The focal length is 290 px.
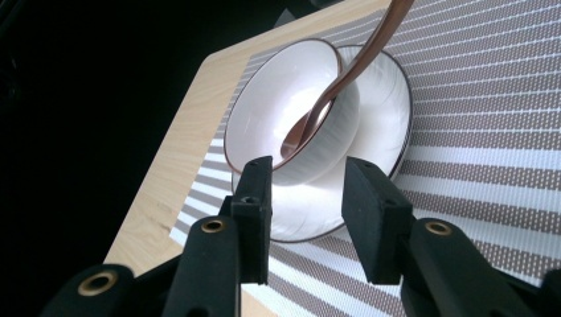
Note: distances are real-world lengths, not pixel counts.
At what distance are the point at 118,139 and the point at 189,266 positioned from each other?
110.7 centimetres

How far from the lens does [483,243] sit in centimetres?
15.6

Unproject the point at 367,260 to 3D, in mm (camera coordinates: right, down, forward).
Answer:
(25, 29, 82)

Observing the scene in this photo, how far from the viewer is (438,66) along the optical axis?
22.2cm

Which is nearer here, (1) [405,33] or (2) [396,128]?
(2) [396,128]

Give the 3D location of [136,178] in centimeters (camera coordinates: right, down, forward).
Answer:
(-53.2, 7.7, 106.6)

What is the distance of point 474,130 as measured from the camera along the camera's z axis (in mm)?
185

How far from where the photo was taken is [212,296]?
50 mm

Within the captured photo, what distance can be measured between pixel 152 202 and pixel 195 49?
87.1 centimetres

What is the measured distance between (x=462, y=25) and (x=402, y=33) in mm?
50

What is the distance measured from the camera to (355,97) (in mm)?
193

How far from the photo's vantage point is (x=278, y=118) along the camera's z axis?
0.840 ft

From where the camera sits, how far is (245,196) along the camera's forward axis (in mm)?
77

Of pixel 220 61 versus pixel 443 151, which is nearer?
pixel 443 151

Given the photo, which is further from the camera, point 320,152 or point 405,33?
point 405,33

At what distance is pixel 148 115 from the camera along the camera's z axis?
107.3cm

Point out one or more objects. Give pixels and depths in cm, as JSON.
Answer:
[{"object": "bowl", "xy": [291, 112], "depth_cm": 25.5}]

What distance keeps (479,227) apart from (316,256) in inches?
4.39
